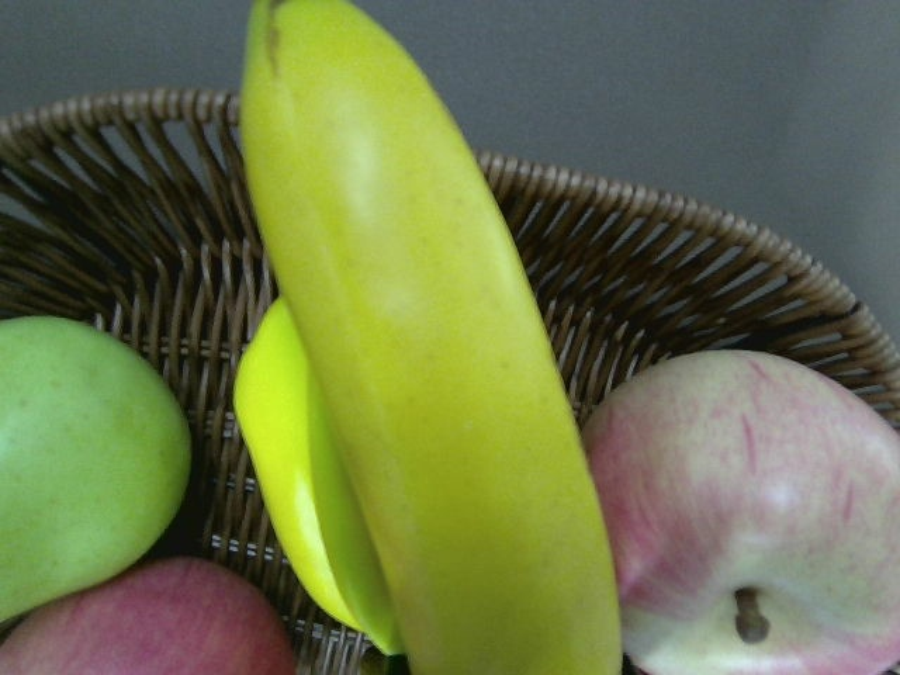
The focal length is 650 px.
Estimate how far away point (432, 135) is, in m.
0.092
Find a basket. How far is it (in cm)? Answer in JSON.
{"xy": [130, 238], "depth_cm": 17.6}
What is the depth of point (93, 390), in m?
0.148
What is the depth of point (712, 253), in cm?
15.9
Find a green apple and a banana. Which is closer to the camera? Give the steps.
Green apple: pixel (94, 436), depth ~ 14.5 cm
Banana: pixel (404, 287), depth ~ 8.5 cm
Comparison: 8.5 < 14.5
Closer to the camera: banana
